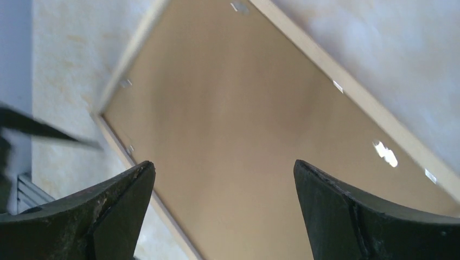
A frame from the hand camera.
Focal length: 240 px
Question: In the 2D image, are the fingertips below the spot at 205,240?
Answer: no

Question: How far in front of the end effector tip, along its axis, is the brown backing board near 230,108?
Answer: about 5.8 inches

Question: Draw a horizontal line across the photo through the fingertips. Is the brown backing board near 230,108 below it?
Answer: no

